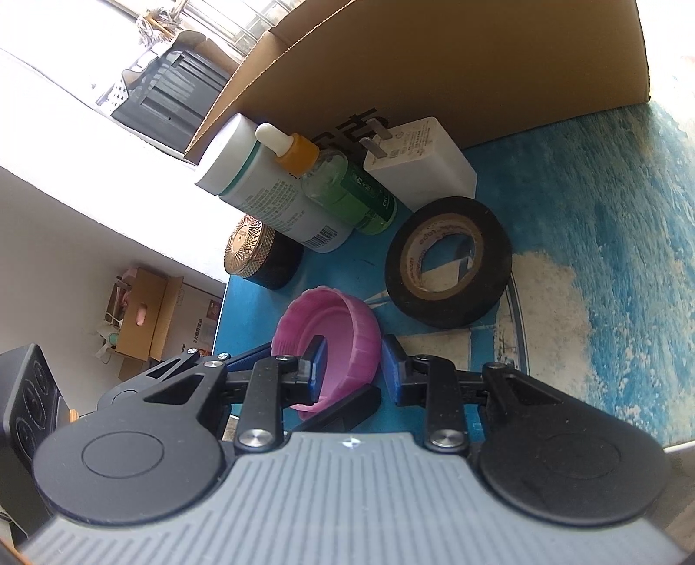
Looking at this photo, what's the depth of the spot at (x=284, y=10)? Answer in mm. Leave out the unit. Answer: 1390
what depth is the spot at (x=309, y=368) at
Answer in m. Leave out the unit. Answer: 0.098
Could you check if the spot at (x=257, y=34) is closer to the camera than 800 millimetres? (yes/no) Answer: No.
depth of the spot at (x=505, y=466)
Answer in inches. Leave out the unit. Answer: 1.9
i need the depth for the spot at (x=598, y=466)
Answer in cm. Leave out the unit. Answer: 4.1
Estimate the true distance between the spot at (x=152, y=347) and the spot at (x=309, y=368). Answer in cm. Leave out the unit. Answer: 109.3
